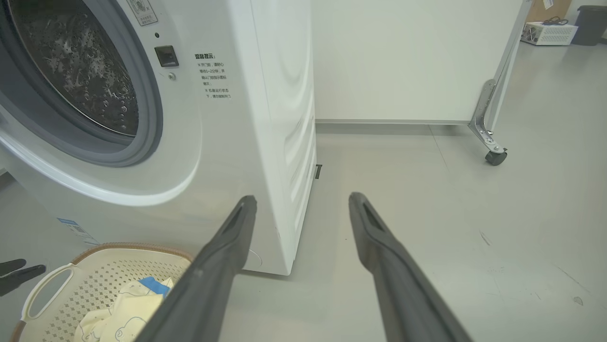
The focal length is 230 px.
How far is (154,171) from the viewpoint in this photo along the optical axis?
39.5 cm

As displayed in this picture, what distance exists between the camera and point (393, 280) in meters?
0.073

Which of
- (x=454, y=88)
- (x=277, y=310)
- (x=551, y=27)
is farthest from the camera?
(x=551, y=27)

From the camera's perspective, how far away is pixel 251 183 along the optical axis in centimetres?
34.0

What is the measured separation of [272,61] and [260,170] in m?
0.144

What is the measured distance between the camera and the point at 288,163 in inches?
17.06

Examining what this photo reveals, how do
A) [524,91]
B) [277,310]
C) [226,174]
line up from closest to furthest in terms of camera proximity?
[226,174] < [277,310] < [524,91]

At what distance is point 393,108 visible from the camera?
90.6 cm

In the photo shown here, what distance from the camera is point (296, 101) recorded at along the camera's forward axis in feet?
1.482

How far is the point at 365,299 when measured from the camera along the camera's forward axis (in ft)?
1.606

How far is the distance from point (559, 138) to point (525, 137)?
0.130 m

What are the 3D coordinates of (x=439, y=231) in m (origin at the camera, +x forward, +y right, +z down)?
(0.604, 0.352, 0.157)

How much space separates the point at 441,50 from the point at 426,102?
179 mm

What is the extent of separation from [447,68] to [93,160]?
999 mm

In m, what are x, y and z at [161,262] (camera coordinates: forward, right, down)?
(0.481, -0.288, 0.188)

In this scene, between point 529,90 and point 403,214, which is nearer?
point 403,214

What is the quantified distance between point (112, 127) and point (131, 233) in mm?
241

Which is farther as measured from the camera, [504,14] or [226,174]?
[504,14]

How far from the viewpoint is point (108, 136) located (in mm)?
408

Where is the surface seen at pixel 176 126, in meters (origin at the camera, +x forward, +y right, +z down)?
(0.321, -0.171, -0.060)

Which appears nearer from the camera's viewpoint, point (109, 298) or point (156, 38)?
point (156, 38)

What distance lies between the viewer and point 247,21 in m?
0.230

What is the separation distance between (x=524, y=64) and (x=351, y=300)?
203.9cm
